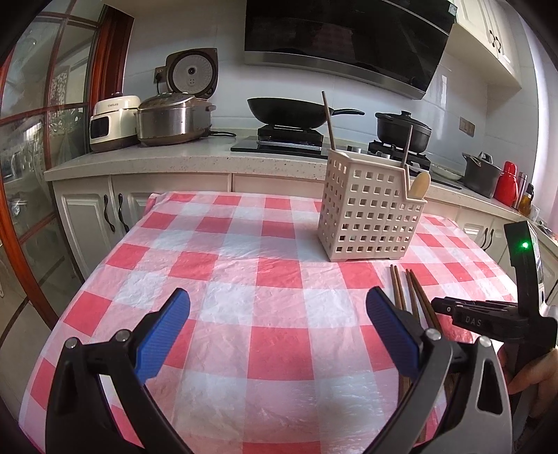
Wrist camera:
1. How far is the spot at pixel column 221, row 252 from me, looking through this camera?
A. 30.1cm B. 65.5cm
A
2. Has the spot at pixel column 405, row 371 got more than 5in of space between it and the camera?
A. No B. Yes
A
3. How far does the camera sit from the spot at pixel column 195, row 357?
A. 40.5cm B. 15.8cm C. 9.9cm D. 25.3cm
B
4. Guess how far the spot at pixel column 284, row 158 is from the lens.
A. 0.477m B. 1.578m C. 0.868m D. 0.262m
A
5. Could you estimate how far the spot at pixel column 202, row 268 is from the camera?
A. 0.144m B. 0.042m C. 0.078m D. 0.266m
D
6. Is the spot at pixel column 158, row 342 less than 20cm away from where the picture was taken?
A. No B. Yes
B
